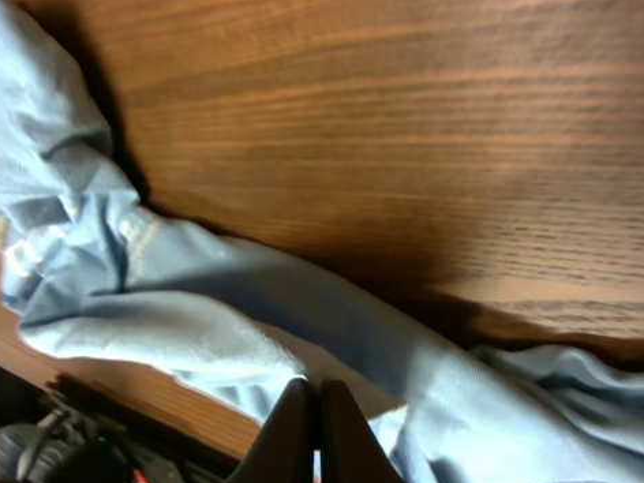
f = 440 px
Between the spot at [74, 374] and the spot at [258, 298], what's closest to the camera?
Answer:
spot at [258, 298]
Say the depth of the spot at [300, 247]. In millimetres, please. Leave out the unit.
Answer:
219
Which has the larger distance to the camera, the spot at [206, 184] or the spot at [431, 280]?
Answer:
spot at [206, 184]
Does the spot at [23, 98] fall at a range of less than 100 millimetres from the camera?
Answer:
No
